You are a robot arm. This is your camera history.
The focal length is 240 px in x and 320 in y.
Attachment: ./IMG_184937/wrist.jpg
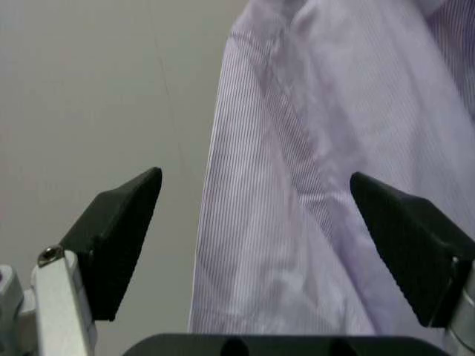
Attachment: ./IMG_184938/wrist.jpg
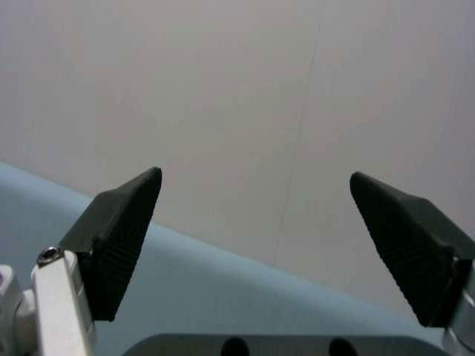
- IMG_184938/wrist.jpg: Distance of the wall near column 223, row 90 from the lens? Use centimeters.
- About 77.3 cm
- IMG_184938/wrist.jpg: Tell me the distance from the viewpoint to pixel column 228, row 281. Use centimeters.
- About 67.2 cm
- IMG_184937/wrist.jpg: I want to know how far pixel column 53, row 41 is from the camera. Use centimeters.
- About 54.3 cm
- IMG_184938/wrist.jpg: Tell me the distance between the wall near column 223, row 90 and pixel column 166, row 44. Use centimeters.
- About 22.6 cm
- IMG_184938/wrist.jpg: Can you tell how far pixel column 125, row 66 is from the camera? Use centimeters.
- About 78.7 cm
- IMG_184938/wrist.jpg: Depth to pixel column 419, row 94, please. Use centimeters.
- About 76.1 cm
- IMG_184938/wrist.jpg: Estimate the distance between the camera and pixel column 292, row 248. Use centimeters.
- About 71.2 cm
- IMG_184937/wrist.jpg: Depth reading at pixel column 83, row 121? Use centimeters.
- About 55.2 cm
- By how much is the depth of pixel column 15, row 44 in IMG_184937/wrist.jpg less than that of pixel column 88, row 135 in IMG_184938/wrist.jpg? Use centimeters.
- 25.0 cm
